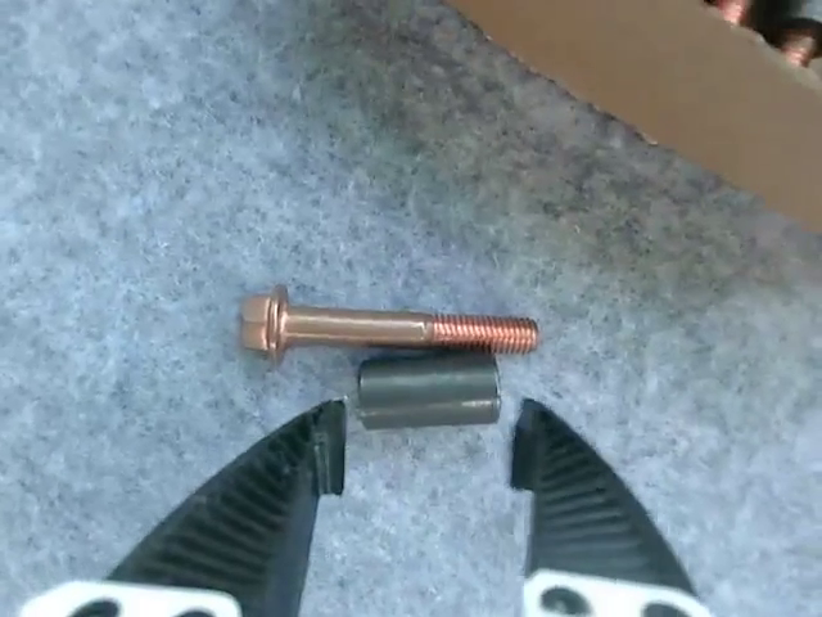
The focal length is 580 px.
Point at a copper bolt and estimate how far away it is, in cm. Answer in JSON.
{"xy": [384, 327], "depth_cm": 15.0}
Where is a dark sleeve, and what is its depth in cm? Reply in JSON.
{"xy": [428, 393], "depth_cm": 14.9}
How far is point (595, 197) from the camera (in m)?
0.160
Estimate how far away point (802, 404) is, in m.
0.158
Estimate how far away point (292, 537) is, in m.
0.093
